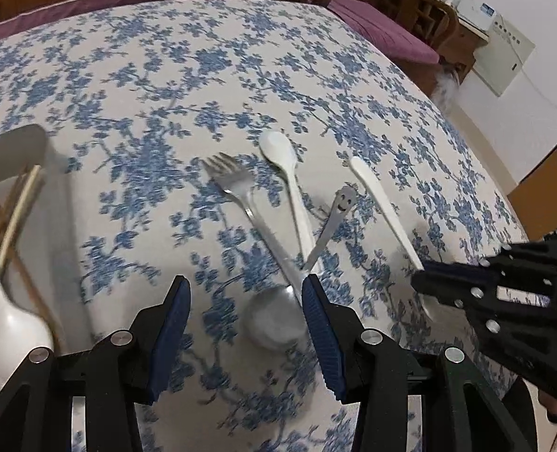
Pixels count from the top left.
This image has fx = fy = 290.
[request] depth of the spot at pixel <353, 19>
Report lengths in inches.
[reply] About 31.6 inches
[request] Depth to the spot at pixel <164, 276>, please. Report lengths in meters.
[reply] About 0.191 meters
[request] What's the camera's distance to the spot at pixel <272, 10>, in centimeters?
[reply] About 47.9 centimeters
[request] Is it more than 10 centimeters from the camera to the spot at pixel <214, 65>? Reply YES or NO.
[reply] YES
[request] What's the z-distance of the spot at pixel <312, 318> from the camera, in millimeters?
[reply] About 110 millimeters
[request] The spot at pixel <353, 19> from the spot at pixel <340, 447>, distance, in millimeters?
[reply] About 1107 millimeters
